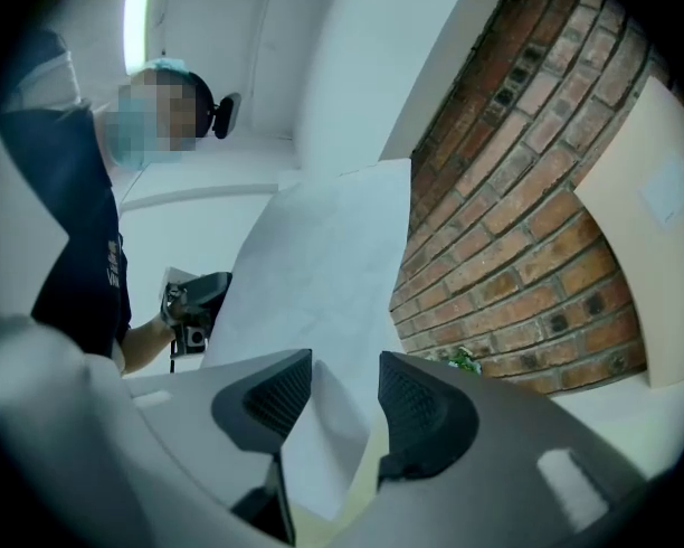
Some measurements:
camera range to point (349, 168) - 50.8 centimetres.
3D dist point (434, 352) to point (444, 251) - 31.3 centimetres.
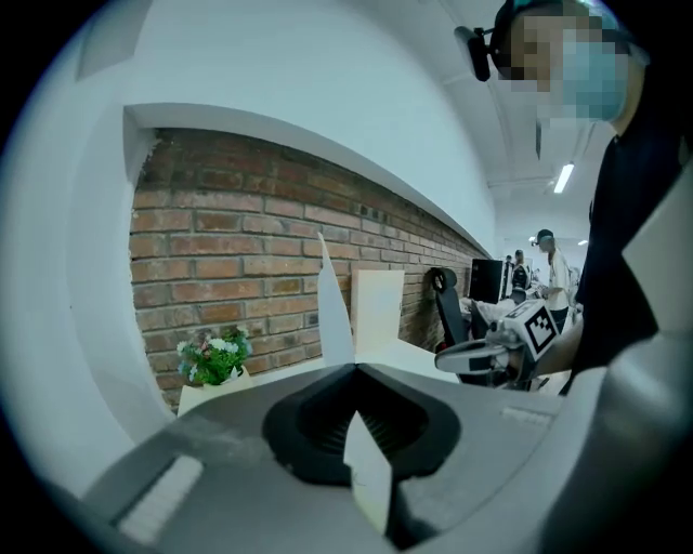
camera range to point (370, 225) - 65.7 centimetres.
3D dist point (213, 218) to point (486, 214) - 286.7 centimetres.
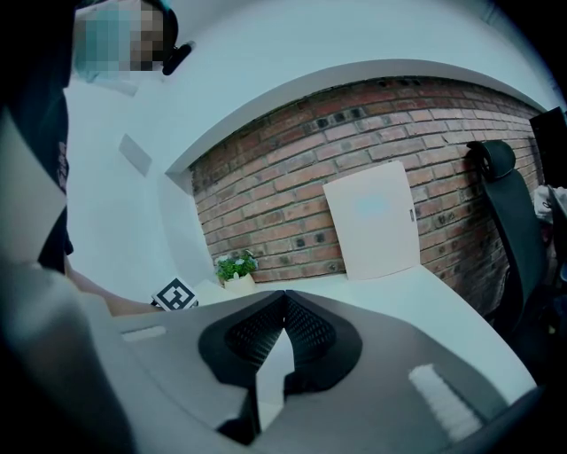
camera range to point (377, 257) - 35.2 centimetres.
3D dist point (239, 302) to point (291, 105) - 64.3 centimetres.
